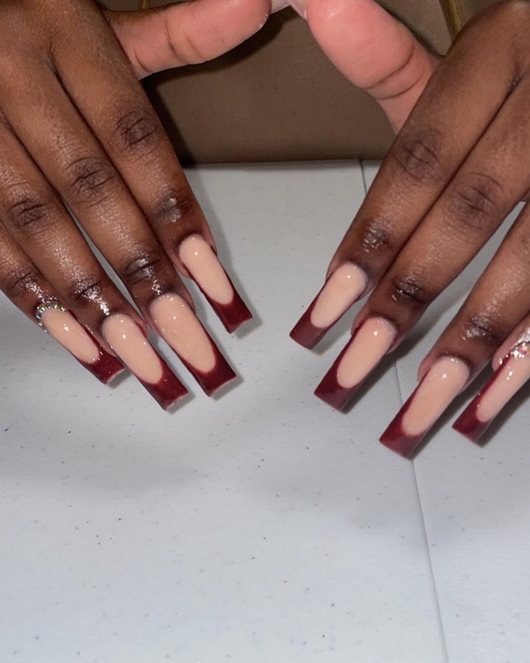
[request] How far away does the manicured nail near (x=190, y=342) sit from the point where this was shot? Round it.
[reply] 30 cm
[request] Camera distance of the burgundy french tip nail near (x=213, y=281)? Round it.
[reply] 30 cm
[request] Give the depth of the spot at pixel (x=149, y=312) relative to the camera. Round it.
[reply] 30 cm
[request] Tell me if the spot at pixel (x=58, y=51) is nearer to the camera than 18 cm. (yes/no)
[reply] no
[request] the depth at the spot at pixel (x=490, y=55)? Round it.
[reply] 29 cm
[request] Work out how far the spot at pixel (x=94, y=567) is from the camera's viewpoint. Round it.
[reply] 29 cm
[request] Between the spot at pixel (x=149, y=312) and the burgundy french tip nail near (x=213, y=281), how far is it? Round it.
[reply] 2 cm
